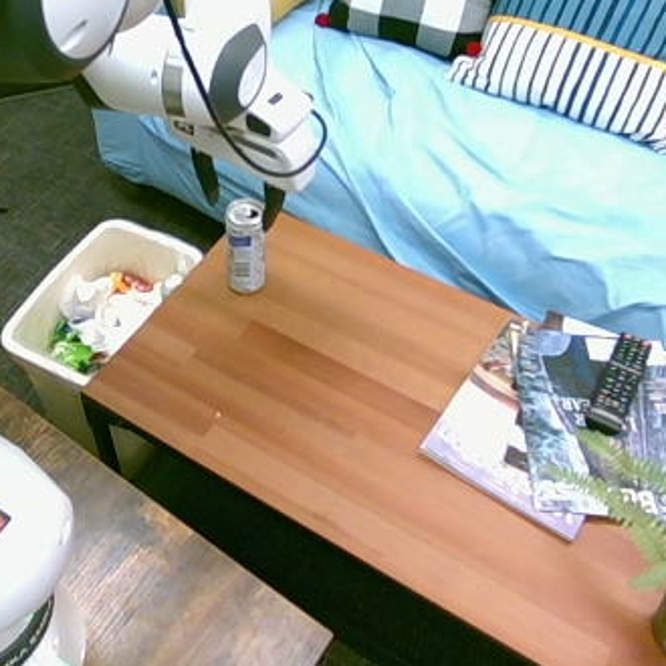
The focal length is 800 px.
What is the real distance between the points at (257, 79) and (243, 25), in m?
0.052
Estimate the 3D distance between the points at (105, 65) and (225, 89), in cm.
11.5
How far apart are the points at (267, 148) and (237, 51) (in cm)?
17.3
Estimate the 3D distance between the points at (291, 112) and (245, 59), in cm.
12.7
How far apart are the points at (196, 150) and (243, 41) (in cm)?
25.8
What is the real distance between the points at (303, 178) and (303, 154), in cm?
3.0
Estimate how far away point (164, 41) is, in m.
0.735
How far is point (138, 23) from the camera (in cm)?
55.5
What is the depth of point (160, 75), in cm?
73.5
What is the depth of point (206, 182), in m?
1.013
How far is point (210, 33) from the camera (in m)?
0.730
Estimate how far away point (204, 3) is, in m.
0.743
